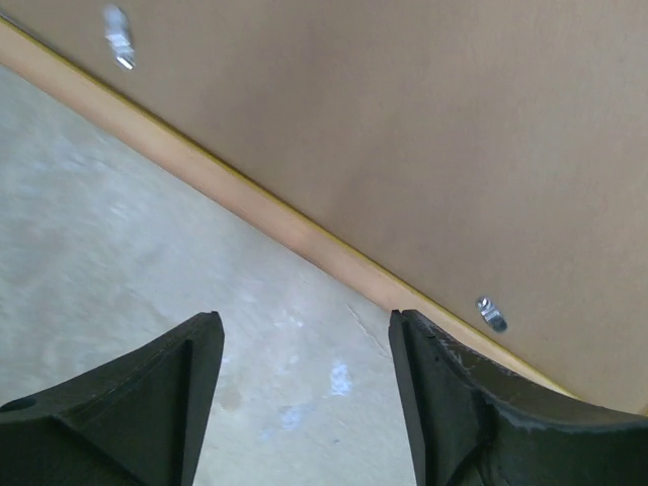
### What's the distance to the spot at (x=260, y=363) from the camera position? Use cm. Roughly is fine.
Approximately 23 cm

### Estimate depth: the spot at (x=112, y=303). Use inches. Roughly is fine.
Approximately 9 in

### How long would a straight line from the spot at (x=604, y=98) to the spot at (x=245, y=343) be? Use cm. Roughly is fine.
Approximately 21 cm

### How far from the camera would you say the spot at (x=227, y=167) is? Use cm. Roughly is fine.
Approximately 20 cm

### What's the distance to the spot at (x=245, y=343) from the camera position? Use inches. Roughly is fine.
Approximately 9 in

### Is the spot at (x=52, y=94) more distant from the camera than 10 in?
No

